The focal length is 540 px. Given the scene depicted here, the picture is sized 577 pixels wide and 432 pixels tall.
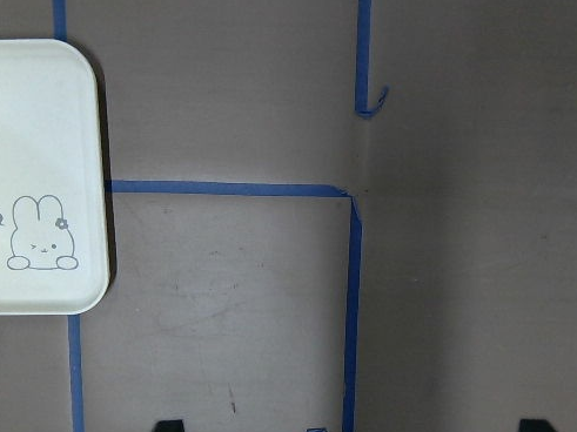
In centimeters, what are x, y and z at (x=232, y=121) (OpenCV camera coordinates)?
(-4.6, -7.7, 45.0)

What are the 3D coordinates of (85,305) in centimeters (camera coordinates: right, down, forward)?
(-17.3, 7.7, 47.0)

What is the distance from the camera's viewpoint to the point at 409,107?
0.442 m

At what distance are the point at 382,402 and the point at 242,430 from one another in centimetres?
12.8

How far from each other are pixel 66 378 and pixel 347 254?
271 millimetres

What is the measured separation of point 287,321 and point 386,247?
0.107 meters

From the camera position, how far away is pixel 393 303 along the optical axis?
46.5 centimetres

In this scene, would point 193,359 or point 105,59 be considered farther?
point 193,359

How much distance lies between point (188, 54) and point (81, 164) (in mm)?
126

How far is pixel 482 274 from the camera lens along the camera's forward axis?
458 millimetres

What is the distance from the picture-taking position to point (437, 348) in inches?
18.44

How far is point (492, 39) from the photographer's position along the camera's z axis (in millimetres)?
432

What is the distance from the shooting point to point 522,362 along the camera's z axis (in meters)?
0.467

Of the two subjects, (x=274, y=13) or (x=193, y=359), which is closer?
(x=274, y=13)

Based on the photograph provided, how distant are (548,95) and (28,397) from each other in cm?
51.4

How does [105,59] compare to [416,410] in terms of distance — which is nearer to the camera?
[105,59]

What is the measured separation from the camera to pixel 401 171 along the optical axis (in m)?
0.449

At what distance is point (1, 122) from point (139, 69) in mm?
120

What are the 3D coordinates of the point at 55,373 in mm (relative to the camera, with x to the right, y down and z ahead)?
(-204, 139, 485)

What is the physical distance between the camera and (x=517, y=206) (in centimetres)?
44.9

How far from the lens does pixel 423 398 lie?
0.475 metres
